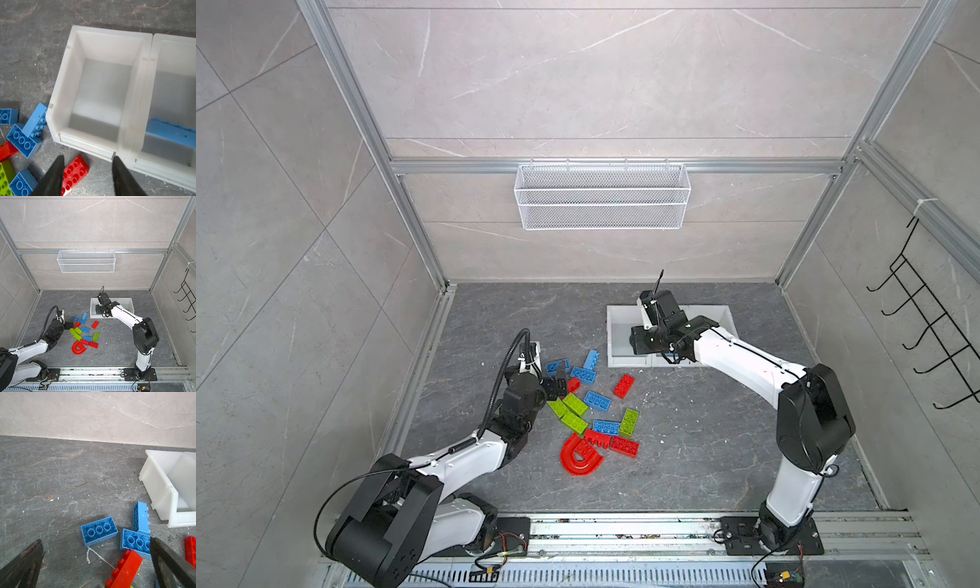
Next: depth of point (x=155, y=145) minus depth of the blue brick at (x=173, y=133). Answer in centimetres. Roughly is fine. -> about 3 centimetres
What's the depth of point (x=35, y=75) in this frame (centimetres)? Roughly is fine. -> about 25 centimetres
Is it point (x=121, y=156) or point (x=114, y=56) that's closer to the camera? -> point (x=121, y=156)
I'm wondering how far point (x=30, y=106) is from the blue brick at (x=173, y=133). Answer in centimetres. Roughly is fine. -> about 27 centimetres
Give an estimate of the distance between point (x=155, y=145) and point (x=114, y=56). Answer in centimetres. Roughly is fine. -> about 16 centimetres
